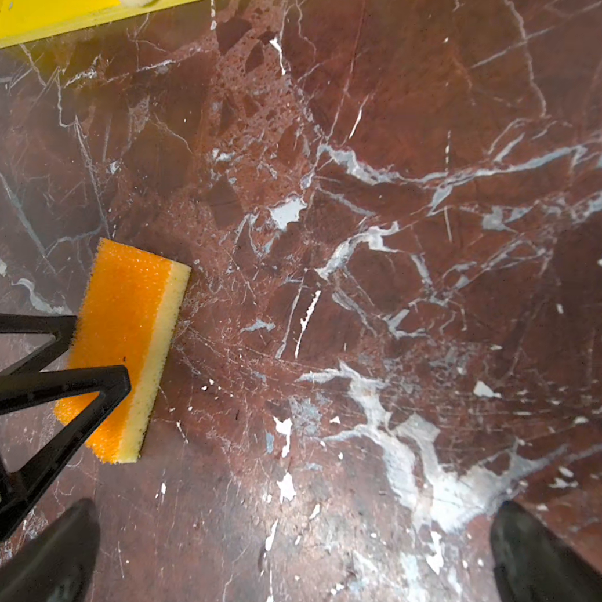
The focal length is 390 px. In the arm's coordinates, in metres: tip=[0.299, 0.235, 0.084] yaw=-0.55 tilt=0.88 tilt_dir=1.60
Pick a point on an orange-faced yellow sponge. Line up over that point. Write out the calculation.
Orange-faced yellow sponge: at (136, 285)
Spot straight below the gripper: (392, 468)
Offset right in the picture ≈ -0.144 m
Offset up in the picture ≈ 0.088 m
Picture right, in the arm's axes = (cos(yaw), sin(yaw)) = (cos(-0.55), sin(-0.55)) = (0.853, -0.523)
Picture up, in the arm's axes = (-sin(yaw), cos(yaw)) = (0.523, 0.853)
Move = offset right * picture right + offset up * picture up = -0.144 * (0.853, -0.523) + 0.088 * (0.523, 0.853) = (-0.077, 0.150) m
New position = tip + move = (0.299, 0.235) + (-0.077, 0.150) = (0.222, 0.385) m
Distance to move = sqrt((-0.077)^2 + 0.150^2) = 0.169 m
Lined up before the move (within 0.02 m)? 0.169 >= 0.02, so no
